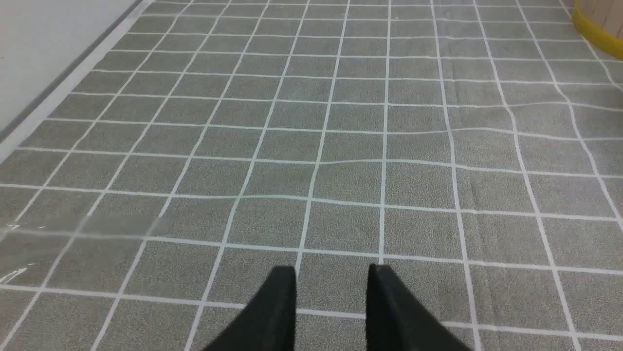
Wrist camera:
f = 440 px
(1) Give the depth of point (100, 99) relative to the camera.
Solution: I'd estimate 40.0cm.
(2) Which is at less depth: point (311, 228) or point (311, 23)?
Solution: Point (311, 228) is nearer the lens.
(3) Compute the depth of point (522, 322) in camera coordinates.
Solution: 22.8cm, roughly.
(4) Next: point (585, 289) or point (609, 36), which is closer to the camera?
Solution: The nearer one is point (585, 289).
(5) Compute the depth of point (361, 47) in camera coordinates.
Solution: Estimated at 44.6cm.
(6) how far apart point (361, 47) and point (609, 36)
Solution: They're about 23.0cm apart.
